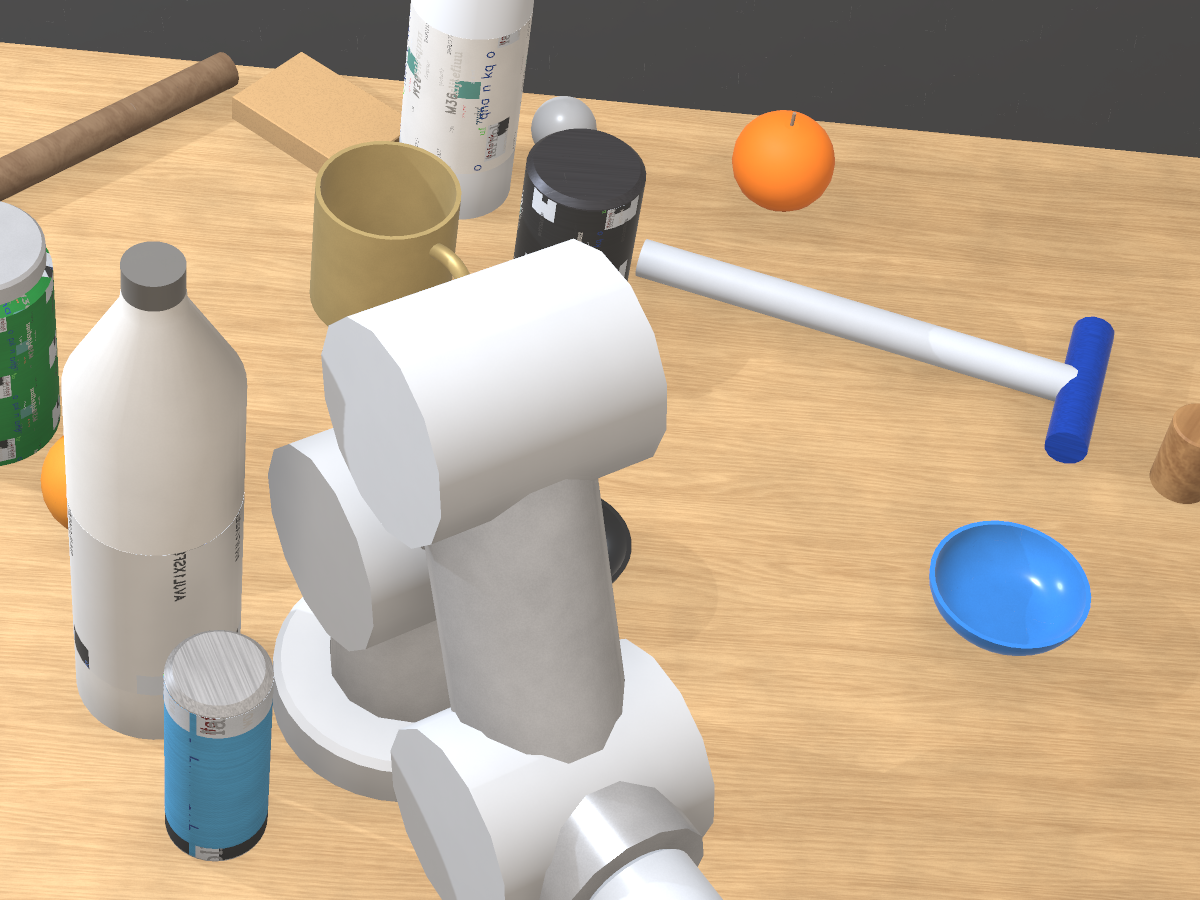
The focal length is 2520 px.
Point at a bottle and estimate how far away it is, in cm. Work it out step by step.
Pixel: (151, 488)
Edge pixels: (67, 490), (244, 490)
Apparent span = 244 - 67 = 177 px
Physical span ~ 8.6 cm
Distance from the camera = focal length * physical span / apparent span = 2520 * 8.6 / 177 = 122.4 cm
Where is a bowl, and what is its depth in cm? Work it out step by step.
Pixel: (1009, 588)
Edge pixels: (930, 588), (1089, 588)
Apparent span = 1089 - 930 = 159 px
Physical span ~ 9.7 cm
Distance from the camera = focal length * physical span / apparent span = 2520 * 9.7 / 159 = 153.7 cm
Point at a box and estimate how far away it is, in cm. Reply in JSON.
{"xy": [313, 112], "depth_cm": 167.6}
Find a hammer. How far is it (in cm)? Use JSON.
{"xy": [911, 338], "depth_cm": 159.9}
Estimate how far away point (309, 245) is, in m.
1.619
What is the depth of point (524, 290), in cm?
112.2
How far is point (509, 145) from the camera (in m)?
1.630
